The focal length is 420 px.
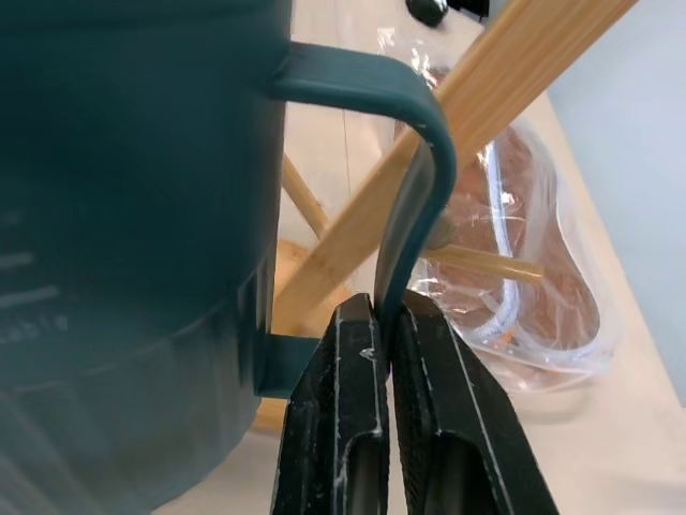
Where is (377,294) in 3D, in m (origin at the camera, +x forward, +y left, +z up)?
(0.086, -0.008, -0.008)

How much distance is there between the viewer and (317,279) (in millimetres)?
165

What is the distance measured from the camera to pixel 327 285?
0.166m

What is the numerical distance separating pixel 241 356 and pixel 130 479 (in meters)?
0.038

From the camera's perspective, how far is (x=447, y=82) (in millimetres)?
111

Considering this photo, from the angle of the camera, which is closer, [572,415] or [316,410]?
[316,410]

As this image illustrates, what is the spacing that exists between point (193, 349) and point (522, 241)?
243 millimetres

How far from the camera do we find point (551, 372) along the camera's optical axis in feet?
0.974

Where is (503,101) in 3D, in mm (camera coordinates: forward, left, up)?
(110, -43, 41)

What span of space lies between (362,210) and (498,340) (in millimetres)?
168

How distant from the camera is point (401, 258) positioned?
7.7 cm

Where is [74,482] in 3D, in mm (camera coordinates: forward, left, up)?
(85, 53, -46)

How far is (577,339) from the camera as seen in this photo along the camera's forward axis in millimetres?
285

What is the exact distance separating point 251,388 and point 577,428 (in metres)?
0.280

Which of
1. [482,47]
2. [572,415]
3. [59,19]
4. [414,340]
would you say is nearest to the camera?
[59,19]

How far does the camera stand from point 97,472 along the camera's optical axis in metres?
0.086

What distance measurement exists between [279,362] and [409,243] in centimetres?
4.8

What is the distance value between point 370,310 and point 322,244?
0.243ft

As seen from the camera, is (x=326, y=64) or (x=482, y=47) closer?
(x=326, y=64)

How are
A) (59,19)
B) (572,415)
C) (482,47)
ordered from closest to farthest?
(59,19), (482,47), (572,415)

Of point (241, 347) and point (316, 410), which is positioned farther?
point (241, 347)

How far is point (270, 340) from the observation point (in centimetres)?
10.8

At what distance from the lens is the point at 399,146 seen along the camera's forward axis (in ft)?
0.380
